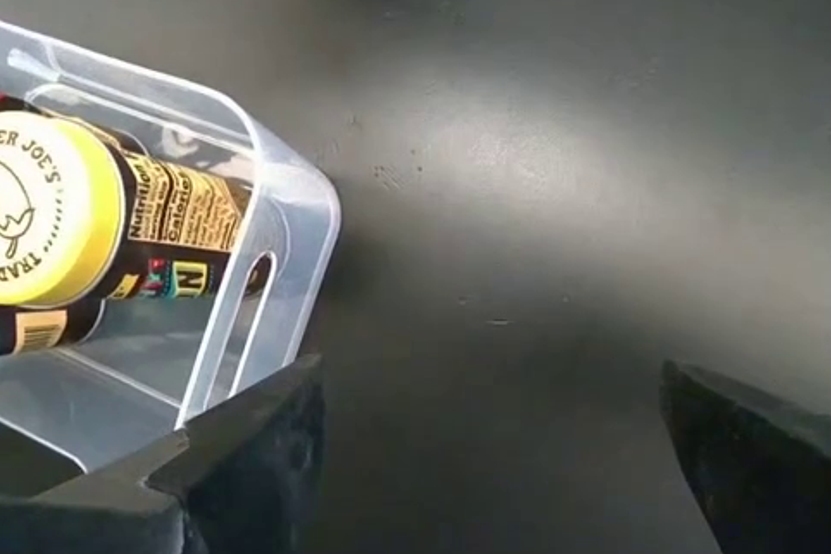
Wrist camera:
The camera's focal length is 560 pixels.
The left-right offset of the lid near (26, 188) with respect to the end effector is 11.4 centimetres to the left.
Moving straight along its axis, the tool tip reaches the level of the lid near (26, 188) after 4.0 centimetres.
